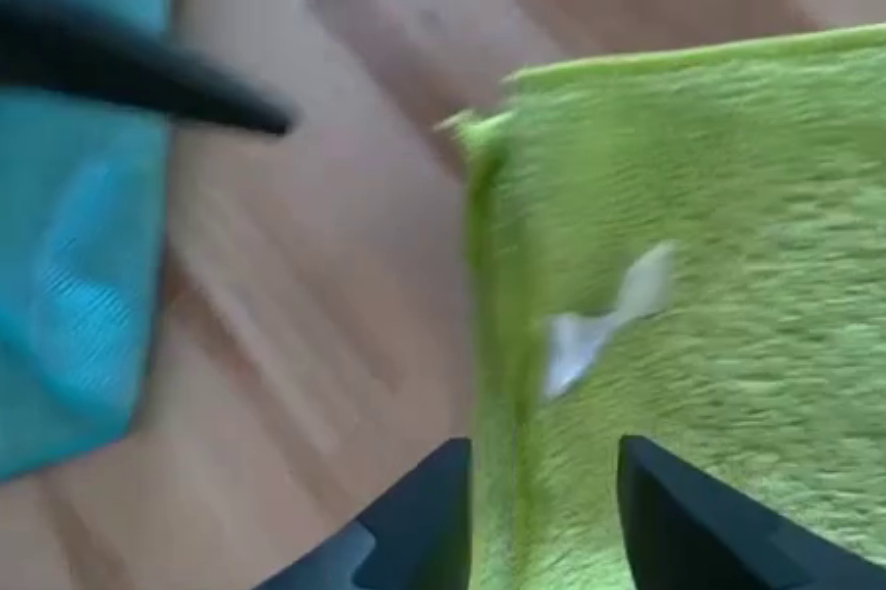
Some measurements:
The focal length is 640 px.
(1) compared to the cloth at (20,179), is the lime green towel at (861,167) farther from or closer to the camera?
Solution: closer
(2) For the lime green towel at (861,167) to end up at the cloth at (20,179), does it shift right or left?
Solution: left
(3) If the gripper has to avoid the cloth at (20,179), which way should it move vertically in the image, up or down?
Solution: down
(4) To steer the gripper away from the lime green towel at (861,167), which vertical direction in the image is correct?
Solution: down
